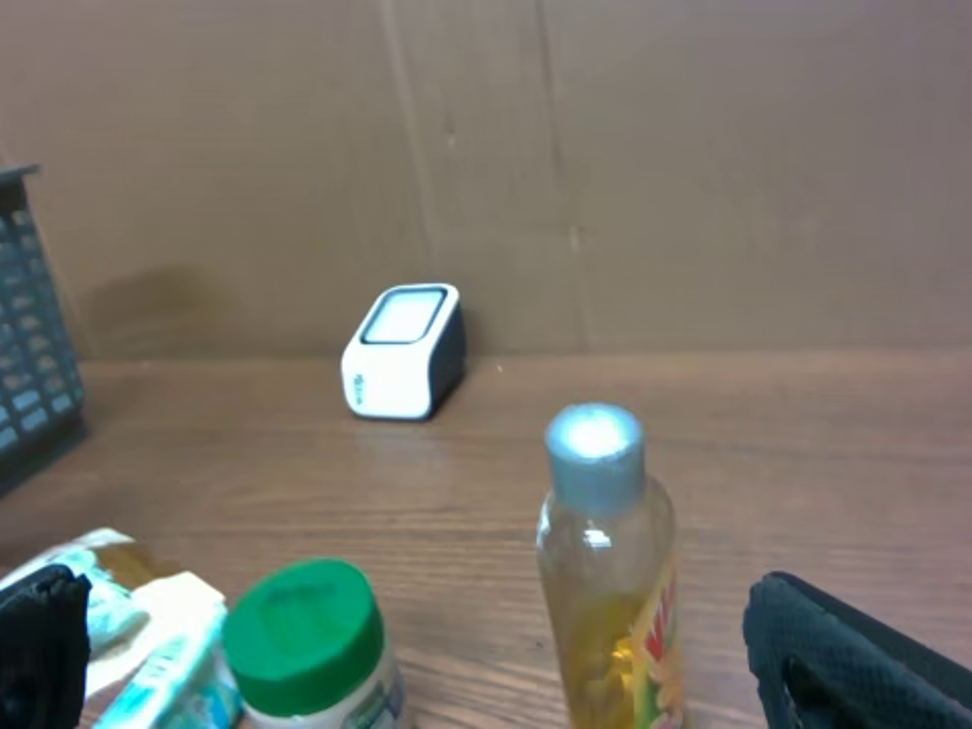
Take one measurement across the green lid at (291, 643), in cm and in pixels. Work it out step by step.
Actual size ≈ 6.2 cm
Endpoints: (231, 668), (377, 609)
Size in the image = √((377 - 231)² + (668 - 609)²) = 157 px
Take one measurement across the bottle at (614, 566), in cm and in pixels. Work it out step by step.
Actual size ≈ 4.5 cm
Endpoints: (540, 571), (676, 563)
Size in the image = √((676 - 540)² + (571 - 563)²) = 136 px
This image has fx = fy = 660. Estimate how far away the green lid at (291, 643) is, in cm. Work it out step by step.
Depth = focal length × actual size / size in the image = 660 × 6.2 / 157 = 26.1 cm
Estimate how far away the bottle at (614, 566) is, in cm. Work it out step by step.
Depth = focal length × actual size / size in the image = 660 × 4.5 / 136 = 21.8 cm
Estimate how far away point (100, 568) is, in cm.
43.5
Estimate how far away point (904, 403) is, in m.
0.468
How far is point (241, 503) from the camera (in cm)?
52.5
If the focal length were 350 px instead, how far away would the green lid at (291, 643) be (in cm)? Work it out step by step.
Depth = focal length × actual size / size in the image = 350 × 6.2 / 157 = 13.8 cm
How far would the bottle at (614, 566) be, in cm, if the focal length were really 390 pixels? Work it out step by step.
Depth = focal length × actual size / size in the image = 390 × 4.5 / 136 = 12.9 cm
